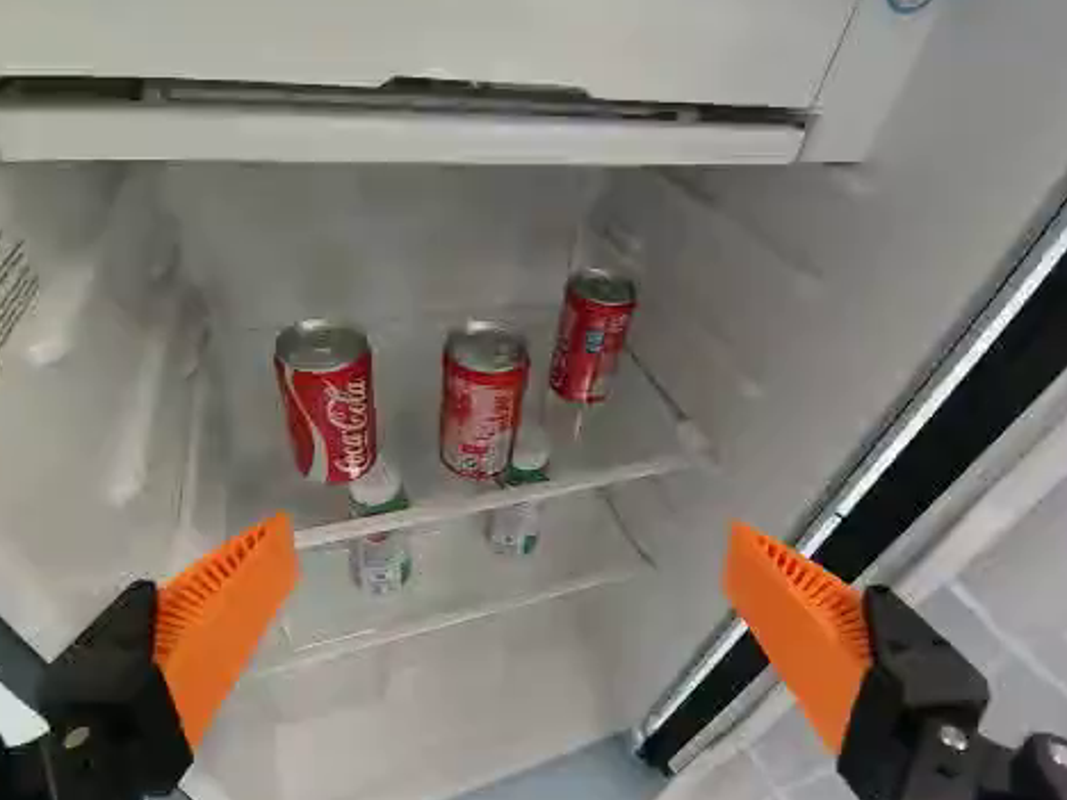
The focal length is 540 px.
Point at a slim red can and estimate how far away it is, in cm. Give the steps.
Pixel: (598, 308)
Edge pixels: (579, 402), (605, 272)
Apparent span = √((605 − 579)² + (402 − 272)²) = 133 px
Actual span ≈ 10.9 cm
Distance = focal length × actual span / apparent span = 540 × 10.9 / 133 = 44.3 cm
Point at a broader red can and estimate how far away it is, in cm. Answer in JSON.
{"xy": [320, 356], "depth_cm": 32.2}
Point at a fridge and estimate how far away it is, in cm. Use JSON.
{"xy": [117, 110], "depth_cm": 17.2}
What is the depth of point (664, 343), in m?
0.483
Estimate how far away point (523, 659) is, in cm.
67.8
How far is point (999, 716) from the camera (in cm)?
25.5
